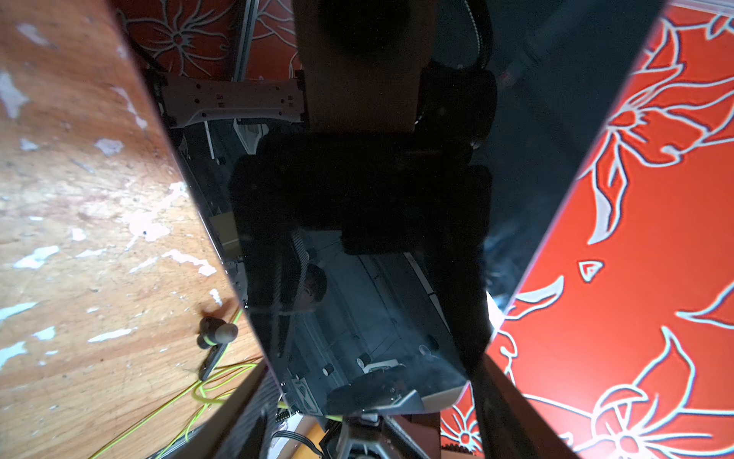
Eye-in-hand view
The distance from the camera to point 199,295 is 149 millimeters.
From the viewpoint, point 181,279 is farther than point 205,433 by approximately 72 millimeters.
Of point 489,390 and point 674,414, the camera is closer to point 489,390.
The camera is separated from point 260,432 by 83 millimeters.
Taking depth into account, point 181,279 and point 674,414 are 719 millimeters apart.
